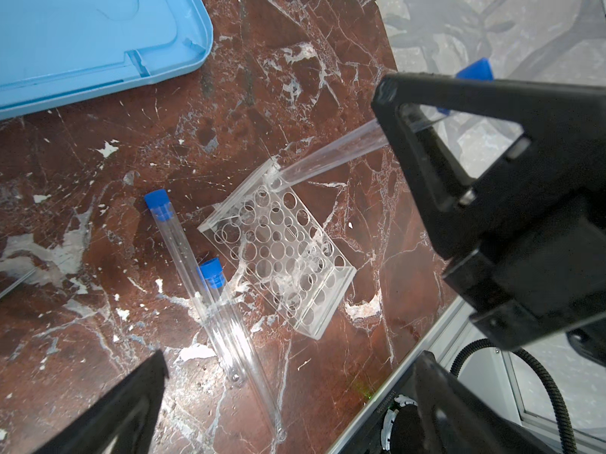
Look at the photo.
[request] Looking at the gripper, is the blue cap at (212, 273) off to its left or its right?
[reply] Left
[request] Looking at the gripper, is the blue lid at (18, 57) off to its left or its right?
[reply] Left
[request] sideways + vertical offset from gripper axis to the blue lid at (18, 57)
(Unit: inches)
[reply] Left 6.6 in / up 4.1 in
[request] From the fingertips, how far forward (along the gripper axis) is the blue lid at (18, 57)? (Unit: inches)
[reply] 5.1 in
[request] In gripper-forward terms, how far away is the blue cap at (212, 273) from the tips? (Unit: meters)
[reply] 0.105 m
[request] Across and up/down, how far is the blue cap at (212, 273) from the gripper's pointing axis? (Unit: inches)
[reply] Left 2.3 in / down 1.4 in
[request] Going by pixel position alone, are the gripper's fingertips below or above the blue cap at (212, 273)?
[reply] Below
